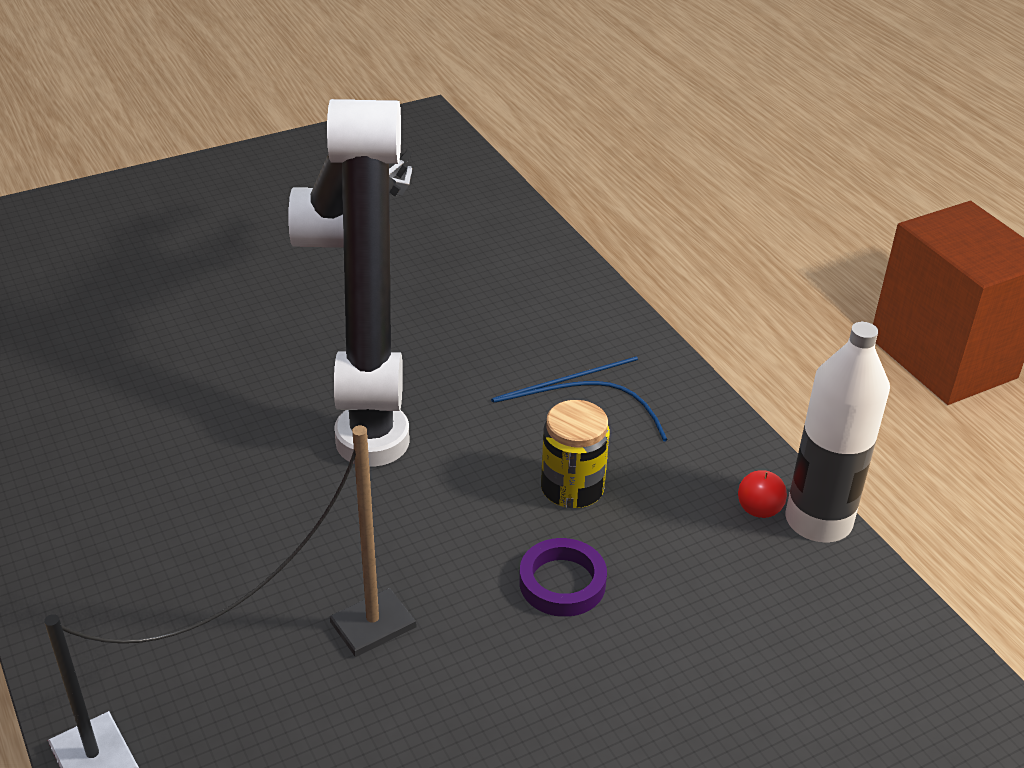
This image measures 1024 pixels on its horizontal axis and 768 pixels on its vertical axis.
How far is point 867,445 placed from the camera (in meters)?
1.623

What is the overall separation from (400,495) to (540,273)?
1.775 ft

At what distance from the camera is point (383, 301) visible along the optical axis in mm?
1714

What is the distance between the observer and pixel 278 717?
150.1 cm

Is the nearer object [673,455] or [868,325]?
[868,325]

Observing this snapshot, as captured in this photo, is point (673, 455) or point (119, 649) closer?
point (119, 649)

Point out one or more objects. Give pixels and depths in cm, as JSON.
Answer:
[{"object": "jar", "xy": [574, 454], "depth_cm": 168.9}]

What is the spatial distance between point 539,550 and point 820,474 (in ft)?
1.176

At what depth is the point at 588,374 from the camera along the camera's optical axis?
1.968 meters

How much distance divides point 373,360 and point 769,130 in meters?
2.558

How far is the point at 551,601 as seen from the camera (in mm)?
1606

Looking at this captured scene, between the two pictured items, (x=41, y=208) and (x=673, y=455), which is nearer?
(x=673, y=455)

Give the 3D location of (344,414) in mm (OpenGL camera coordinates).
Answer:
(-229, -42, -1837)

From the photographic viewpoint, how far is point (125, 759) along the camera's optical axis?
1438 millimetres

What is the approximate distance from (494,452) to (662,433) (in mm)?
235

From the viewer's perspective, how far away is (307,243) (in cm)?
174.4

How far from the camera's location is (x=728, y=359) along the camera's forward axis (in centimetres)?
317.1

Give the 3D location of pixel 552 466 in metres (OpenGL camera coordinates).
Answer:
(0.052, -0.105, -1.720)
